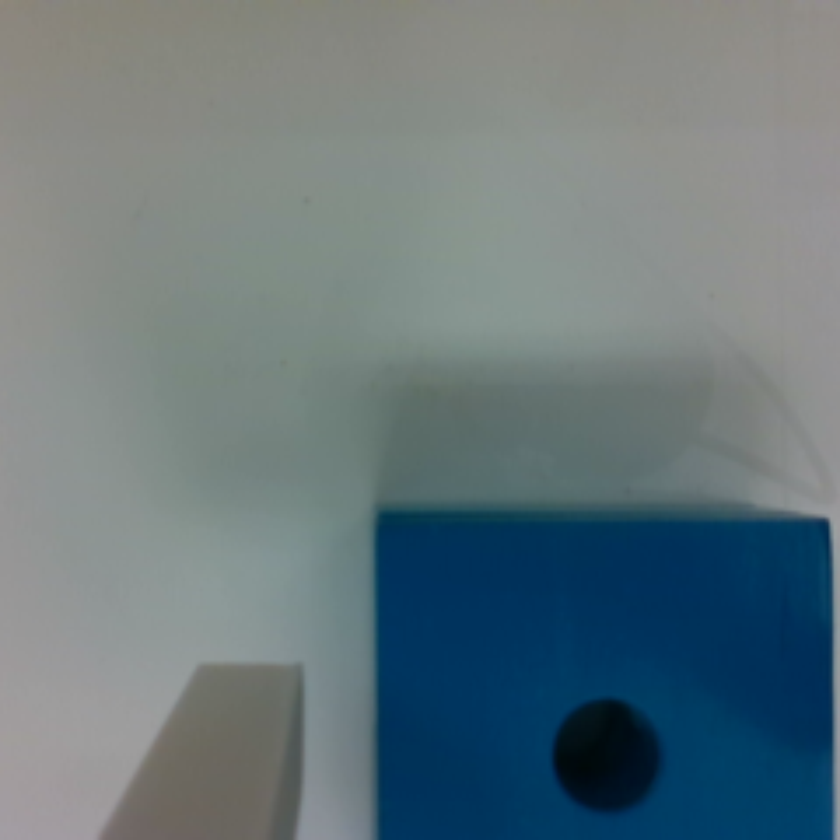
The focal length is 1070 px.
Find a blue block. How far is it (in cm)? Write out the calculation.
Pixel: (687, 621)
Edges: (379, 675), (831, 675)
Apparent span = 831 − 379 = 452 px
Real span ≈ 6.7 cm
Depth = focal length × real span / apparent span = 1070 × 6.7 / 452 = 15.9 cm
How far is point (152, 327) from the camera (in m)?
0.19
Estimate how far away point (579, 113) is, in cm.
18.8
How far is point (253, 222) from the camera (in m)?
0.19
